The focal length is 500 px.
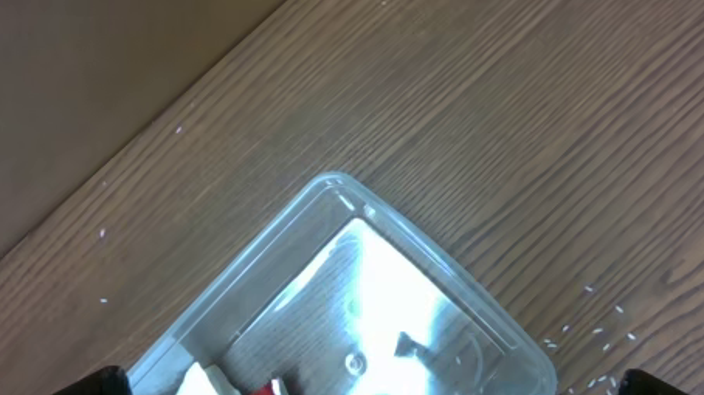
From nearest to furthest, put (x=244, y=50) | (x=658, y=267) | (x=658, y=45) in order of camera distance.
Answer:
(x=658, y=267) < (x=658, y=45) < (x=244, y=50)

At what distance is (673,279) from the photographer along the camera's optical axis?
1.139ft

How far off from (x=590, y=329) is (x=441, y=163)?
0.536 ft

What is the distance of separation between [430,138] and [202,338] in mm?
236

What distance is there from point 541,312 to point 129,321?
1.069 feet

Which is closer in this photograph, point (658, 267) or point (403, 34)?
point (658, 267)

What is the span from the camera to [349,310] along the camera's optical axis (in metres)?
0.384

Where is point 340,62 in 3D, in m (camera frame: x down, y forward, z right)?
(-0.112, 0.424, -0.009)

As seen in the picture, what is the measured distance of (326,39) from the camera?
430 millimetres

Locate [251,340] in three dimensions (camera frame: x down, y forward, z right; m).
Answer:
(0.112, 0.393, -0.078)

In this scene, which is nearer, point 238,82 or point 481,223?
point 481,223

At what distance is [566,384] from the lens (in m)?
0.347

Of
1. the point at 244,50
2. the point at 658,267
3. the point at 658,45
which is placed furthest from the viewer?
the point at 244,50

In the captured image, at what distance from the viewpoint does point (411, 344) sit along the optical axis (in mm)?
372

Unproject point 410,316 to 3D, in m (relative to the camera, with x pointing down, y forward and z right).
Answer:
(0.090, 0.376, 0.044)

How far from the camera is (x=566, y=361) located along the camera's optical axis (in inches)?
13.77

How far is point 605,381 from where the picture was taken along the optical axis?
0.343m

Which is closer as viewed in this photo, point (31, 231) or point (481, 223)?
point (481, 223)

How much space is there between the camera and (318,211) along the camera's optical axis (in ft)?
1.283

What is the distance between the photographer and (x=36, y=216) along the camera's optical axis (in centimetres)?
43.3

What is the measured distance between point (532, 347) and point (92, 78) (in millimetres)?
368

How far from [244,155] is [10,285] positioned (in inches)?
9.21

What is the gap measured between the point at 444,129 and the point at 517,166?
0.208ft
